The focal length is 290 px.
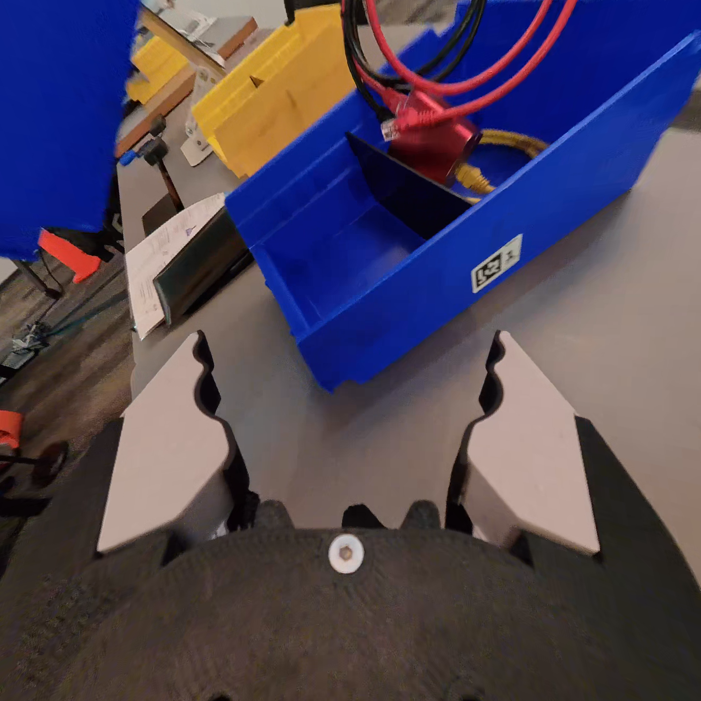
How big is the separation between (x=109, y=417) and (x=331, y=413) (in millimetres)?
1910

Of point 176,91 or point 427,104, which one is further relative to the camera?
point 176,91

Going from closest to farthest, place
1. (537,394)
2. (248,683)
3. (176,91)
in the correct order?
1. (248,683)
2. (537,394)
3. (176,91)

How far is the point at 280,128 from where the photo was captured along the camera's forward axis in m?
0.509

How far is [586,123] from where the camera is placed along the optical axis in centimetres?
14.4

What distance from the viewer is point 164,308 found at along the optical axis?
0.421 m

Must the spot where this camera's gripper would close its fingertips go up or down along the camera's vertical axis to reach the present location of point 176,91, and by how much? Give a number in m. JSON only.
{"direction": "up", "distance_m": 0.985}

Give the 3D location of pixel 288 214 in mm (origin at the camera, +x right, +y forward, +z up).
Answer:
(-66, 316, 146)

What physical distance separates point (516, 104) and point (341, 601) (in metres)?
0.389

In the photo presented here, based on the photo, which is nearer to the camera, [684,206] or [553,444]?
[553,444]

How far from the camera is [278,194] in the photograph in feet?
0.977

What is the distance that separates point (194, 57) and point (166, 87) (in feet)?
2.902

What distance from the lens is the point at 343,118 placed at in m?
0.278

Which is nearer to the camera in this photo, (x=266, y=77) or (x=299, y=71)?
(x=299, y=71)

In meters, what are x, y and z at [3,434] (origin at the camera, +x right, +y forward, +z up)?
(-2.132, 1.807, -0.515)

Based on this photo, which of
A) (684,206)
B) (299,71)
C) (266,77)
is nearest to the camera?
(684,206)

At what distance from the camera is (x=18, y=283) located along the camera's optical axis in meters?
3.549

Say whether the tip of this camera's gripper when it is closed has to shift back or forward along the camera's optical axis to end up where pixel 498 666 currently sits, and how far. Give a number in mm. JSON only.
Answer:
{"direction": "back", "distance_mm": 114}

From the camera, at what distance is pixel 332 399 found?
0.844ft

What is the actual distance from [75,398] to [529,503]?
2523 mm

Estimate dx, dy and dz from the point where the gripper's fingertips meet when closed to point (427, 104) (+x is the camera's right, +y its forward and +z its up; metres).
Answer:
(0.060, 0.077, 0.177)

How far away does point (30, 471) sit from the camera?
5.489 ft

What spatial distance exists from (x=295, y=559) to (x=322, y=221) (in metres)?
0.338

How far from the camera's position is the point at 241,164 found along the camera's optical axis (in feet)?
1.692

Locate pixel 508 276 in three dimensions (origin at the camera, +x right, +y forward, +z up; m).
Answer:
(0.124, 0.231, 0.058)

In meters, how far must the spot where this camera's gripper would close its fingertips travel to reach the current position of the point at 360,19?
1.238

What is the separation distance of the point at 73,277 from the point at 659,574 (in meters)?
4.107
